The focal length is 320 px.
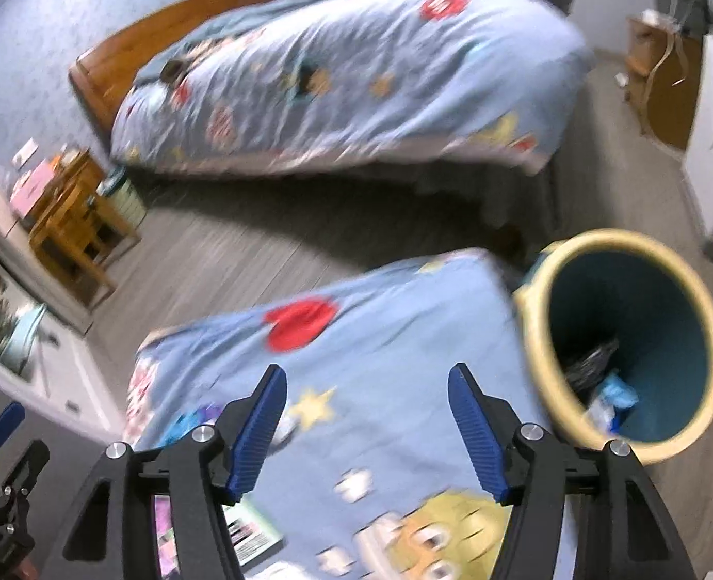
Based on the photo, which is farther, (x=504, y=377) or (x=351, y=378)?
(x=351, y=378)

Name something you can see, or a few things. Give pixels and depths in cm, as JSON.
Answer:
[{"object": "bin", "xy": [624, 338], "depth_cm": 33.8}]

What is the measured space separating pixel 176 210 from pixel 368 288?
1.216 m

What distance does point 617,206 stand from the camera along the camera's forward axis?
610 millimetres

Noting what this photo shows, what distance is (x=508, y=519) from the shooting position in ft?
0.614

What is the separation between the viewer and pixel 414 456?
0.812ft

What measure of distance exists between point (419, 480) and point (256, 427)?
0.214 meters

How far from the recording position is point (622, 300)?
31.1cm

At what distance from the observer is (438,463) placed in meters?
0.237

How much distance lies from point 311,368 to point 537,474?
0.292 metres

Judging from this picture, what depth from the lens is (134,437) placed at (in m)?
0.318

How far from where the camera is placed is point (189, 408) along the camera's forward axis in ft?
1.105

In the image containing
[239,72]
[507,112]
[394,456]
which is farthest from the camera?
[239,72]

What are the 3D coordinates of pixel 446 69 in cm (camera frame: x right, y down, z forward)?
(11.5, -29.2, 33.3)

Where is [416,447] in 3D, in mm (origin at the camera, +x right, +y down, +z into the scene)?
(52, 139, 252)

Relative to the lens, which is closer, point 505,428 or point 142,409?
point 505,428

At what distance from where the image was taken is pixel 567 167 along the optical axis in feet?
2.422

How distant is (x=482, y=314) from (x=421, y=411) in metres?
0.115
